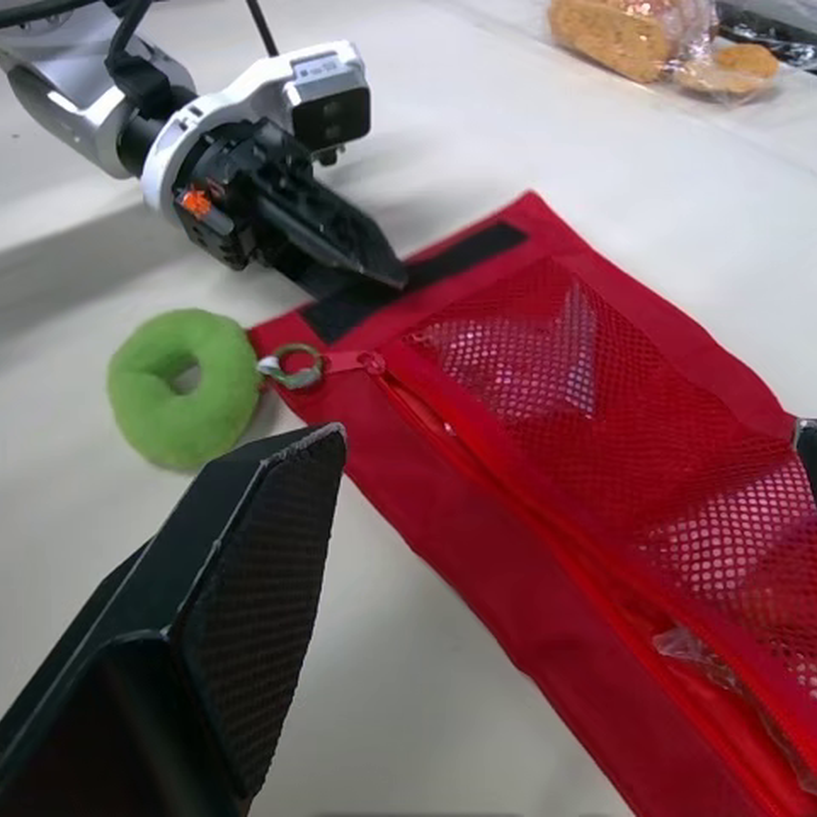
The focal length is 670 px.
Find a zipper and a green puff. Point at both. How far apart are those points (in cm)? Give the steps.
Zipper: at (416, 409), depth ≈ 28.1 cm
Green puff: at (177, 429), depth ≈ 25.7 cm
Gap across the image ≈ 9.0 cm
Depth gap = 28.1 − 25.7 = 2.4 cm
Total distance = √(gap across the image² + depth gap²) = √(9.0² + 2.4²) = 9.3 cm
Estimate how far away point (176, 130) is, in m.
0.285
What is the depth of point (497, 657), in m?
0.217
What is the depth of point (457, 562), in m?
0.237
